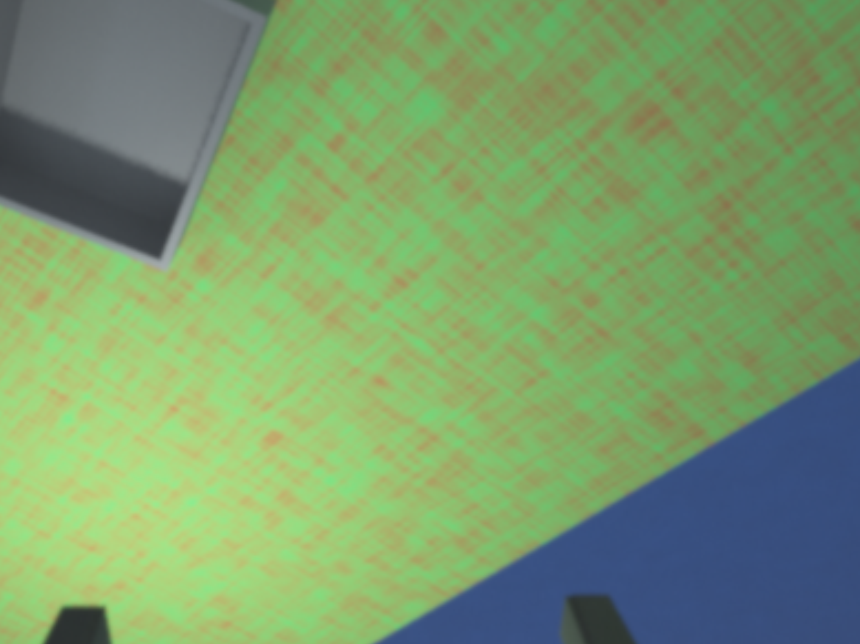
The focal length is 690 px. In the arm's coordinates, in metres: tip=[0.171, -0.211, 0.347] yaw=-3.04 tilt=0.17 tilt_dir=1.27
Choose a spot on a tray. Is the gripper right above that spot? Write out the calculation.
Tray: pixel (100, 76)
Spot straight below the gripper: (362, 80)
Error right in the picture ≈ -0.156 m
Error up in the picture ≈ 0.003 m
Picture right, in the arm's axes = (cos(yaw), sin(yaw)) = (cos(-3.04), sin(-3.04)) = (-0.995, -0.101)
Picture up, in the arm's axes = (-sin(yaw), cos(yaw)) = (0.101, -0.995)
Move = error right · picture right + error up · picture up = -0.156 · (-0.995, -0.101) + 0.003 · (0.101, -0.995) = (0.156, 0.013) m
New position = tip + move = (0.171, -0.211) + (0.156, 0.013) = (0.327, -0.198) m
Distance to move = √(0.156² + 0.013²) = 0.157 m
Lined up (within 0.02 m)? 0.157 ≥ 0.02, so no
